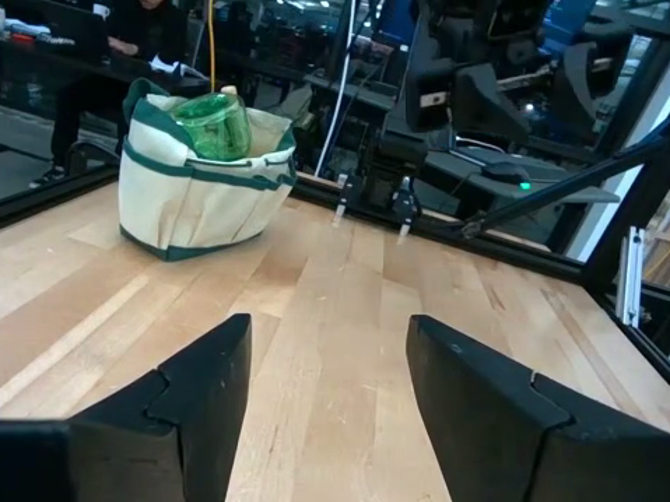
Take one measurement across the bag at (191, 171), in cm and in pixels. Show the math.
True size ≈ 18.9 cm
Endpoints: (121, 167), (295, 178)
Size in pixels = sqrt((295 - 121)^2 + (178 - 167)^2) = 174 px
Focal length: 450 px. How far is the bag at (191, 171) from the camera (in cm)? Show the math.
Depth = focal length * true size / size in pixels = 450 * 18.9 / 174 = 48.9 cm
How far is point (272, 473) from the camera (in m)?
0.27
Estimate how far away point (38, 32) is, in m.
2.15
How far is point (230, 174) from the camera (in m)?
0.45
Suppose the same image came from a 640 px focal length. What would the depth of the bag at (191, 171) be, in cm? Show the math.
Depth = focal length * true size / size in pixels = 640 * 18.9 / 174 = 69.5 cm
